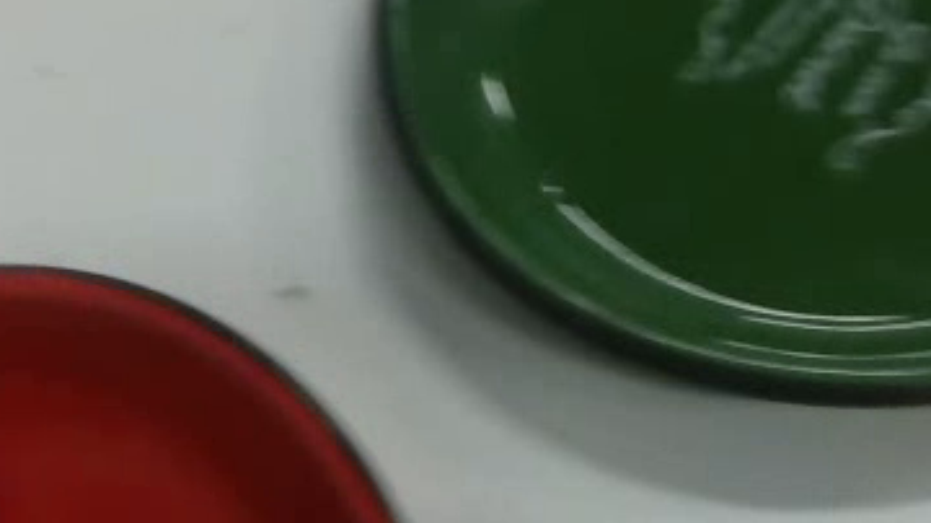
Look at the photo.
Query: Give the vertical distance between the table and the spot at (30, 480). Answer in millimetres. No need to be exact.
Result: 0 mm
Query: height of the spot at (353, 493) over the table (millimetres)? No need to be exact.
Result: 33 mm
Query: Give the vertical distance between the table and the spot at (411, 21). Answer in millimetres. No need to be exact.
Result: 25 mm
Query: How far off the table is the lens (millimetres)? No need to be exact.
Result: 334 mm
